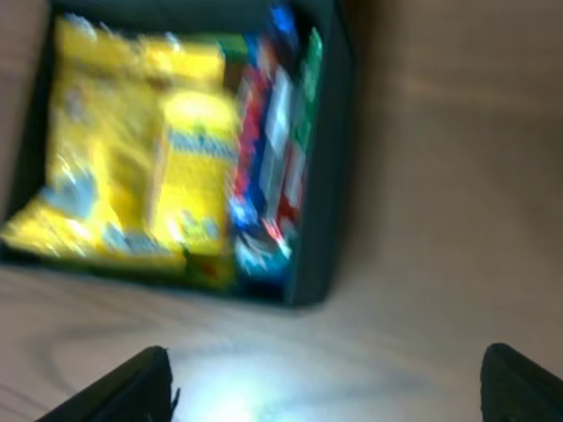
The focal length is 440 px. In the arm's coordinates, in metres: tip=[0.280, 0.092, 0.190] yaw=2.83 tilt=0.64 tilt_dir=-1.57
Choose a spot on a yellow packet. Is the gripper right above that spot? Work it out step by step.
Yellow packet: at (198, 144)
Going straight down, the gripper lands at: (389, 325)
Error right in the picture: about -0.099 m
Error up in the picture: about 0.103 m
Picture right, in the arm's axes = (cos(yaw), sin(yaw)) = (cos(2.83), sin(2.83)) = (-0.952, 0.307)
Picture up, in the arm's axes = (-sin(yaw), cos(yaw)) = (-0.307, -0.952)
Move = error right * picture right + error up * picture up = -0.099 * (-0.952, 0.307) + 0.103 * (-0.307, -0.952) = (0.063, -0.128) m
Target = tip + move = (0.280, 0.092) + (0.063, -0.128) = (0.343, -0.036) m
Length of the move = sqrt(0.063^2 + (-0.128)^2) = 0.143 m
Lined up (within 0.02 m)? 0.143 >= 0.02, so no
